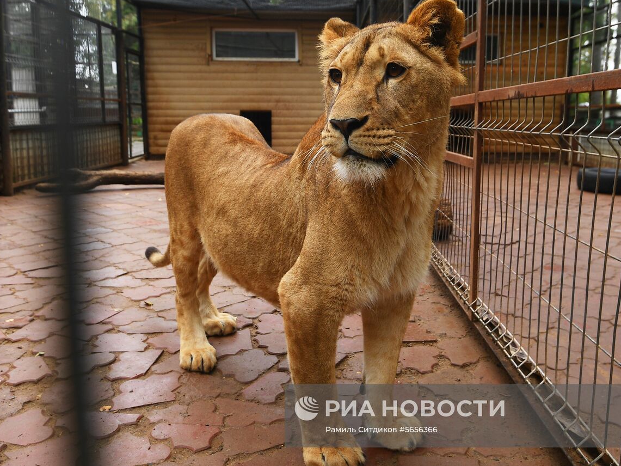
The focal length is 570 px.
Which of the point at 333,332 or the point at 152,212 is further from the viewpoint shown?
the point at 152,212

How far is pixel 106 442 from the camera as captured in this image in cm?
269

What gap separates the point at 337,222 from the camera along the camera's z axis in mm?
2464

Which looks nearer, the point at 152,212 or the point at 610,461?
the point at 610,461

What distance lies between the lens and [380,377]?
2.79 metres

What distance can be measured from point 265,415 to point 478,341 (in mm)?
1664

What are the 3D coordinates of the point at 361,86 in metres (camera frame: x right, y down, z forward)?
(0.20, -0.58, 2.29)

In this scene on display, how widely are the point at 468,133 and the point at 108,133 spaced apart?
426 inches

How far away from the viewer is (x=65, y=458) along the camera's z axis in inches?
45.4

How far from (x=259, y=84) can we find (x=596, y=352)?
1439 centimetres

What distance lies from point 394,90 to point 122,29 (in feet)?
43.9

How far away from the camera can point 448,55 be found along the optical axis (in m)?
2.51

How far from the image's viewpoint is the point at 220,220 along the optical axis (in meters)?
3.22

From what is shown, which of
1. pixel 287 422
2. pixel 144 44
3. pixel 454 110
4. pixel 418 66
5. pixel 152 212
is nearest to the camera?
pixel 418 66

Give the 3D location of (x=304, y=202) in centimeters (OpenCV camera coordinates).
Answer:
(-3, -14, 273)

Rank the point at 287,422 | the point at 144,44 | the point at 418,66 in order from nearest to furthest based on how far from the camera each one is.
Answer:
the point at 418,66, the point at 287,422, the point at 144,44

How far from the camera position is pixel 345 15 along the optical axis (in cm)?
1537

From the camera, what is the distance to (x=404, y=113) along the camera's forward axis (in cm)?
228

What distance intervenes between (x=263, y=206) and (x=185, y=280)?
0.92 meters

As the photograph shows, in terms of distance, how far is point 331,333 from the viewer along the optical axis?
2.47 meters

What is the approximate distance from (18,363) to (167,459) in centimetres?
148

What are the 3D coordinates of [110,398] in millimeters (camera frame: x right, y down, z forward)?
(-1100, 907, 3099)

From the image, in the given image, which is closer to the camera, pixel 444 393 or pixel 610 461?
pixel 610 461
